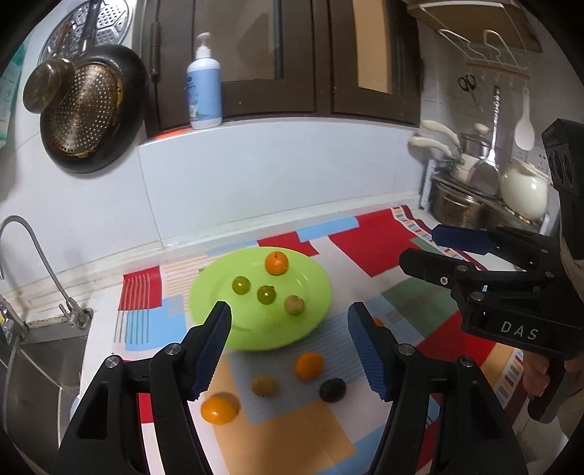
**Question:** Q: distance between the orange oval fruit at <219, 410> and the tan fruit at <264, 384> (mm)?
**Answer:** 56 millimeters.

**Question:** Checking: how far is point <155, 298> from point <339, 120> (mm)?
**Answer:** 512 millimeters.

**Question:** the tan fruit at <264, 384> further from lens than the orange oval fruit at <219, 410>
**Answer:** Yes.

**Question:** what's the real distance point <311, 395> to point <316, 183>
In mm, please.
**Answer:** 394 millimeters.

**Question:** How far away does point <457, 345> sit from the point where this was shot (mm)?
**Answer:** 236 millimeters.

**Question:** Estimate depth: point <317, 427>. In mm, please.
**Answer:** 178 millimeters.

